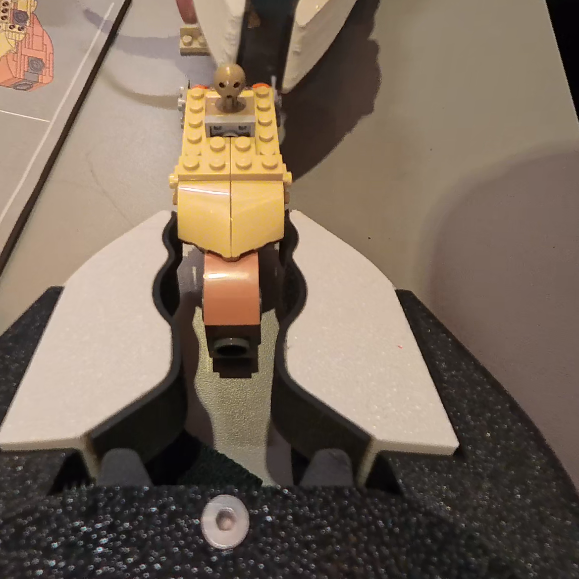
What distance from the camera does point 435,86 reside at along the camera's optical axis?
208 mm

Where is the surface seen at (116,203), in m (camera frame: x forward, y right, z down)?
(0.161, -0.076, -0.038)

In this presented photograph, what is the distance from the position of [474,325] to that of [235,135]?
0.121 m

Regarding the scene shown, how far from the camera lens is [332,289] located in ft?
0.313

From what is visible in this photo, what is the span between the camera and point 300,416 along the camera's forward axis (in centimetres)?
7.4

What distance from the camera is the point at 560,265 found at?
0.189 meters

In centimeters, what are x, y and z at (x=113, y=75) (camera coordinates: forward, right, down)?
(17.9, -8.8, -10.8)

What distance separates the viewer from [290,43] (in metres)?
0.122

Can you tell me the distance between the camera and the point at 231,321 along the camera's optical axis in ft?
0.378

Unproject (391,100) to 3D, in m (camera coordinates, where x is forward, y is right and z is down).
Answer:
(0.201, 0.050, -0.096)

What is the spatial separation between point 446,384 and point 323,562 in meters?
0.039

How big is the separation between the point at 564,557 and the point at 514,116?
0.685 feet

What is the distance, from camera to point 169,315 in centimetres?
10.2

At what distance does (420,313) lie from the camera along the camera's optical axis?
0.092 m

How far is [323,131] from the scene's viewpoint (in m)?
0.190
